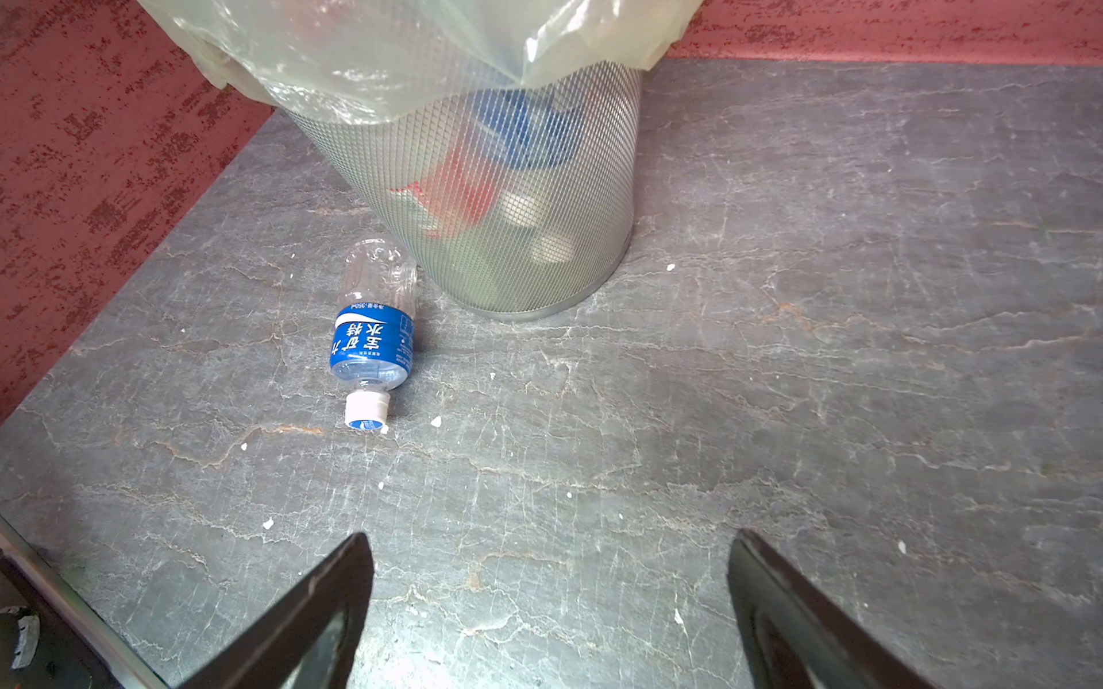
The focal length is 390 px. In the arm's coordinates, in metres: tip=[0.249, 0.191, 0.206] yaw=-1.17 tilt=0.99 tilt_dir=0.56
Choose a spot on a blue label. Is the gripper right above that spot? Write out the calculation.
Blue label: at (373, 328)
Spot straight below the gripper: (610, 560)
Gap right in the image: about -0.170 m
Gap up in the image: about 0.155 m
Image right, in the arm's axes = (cos(yaw), sin(yaw)) = (cos(-1.17), sin(-1.17)) = (0.390, -0.921)
Image up, in the arm's axes = (-sin(yaw), cos(yaw)) = (0.921, 0.390)
Move = gap right * image right + gap up * image up = -0.170 * (0.390, -0.921) + 0.155 * (0.921, 0.390) = (0.076, 0.217) m
Target = tip + move = (0.249, 0.191) + (0.076, 0.217) = (0.325, 0.408) m
Distance to move = sqrt(0.076^2 + 0.217^2) = 0.230 m
Lined up (within 0.02 m)? 0.230 >= 0.02, so no
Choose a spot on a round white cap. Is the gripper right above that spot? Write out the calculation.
Round white cap: at (365, 403)
Spot straight below the gripper: (610, 560)
Gap right in the image: about -0.178 m
Gap up in the image: about 0.104 m
Image right, in the arm's axes = (cos(yaw), sin(yaw)) = (cos(-1.17), sin(-1.17)) = (0.390, -0.921)
Image up, in the arm's axes = (-sin(yaw), cos(yaw)) = (0.921, 0.390)
Move = gap right * image right + gap up * image up = -0.178 * (0.390, -0.921) + 0.104 * (0.921, 0.390) = (0.026, 0.204) m
Target = tip + move = (0.249, 0.191) + (0.026, 0.204) = (0.275, 0.395) m
Distance to move = sqrt(0.026^2 + 0.204^2) = 0.206 m
Lined up (within 0.02 m)? 0.206 >= 0.02, so no
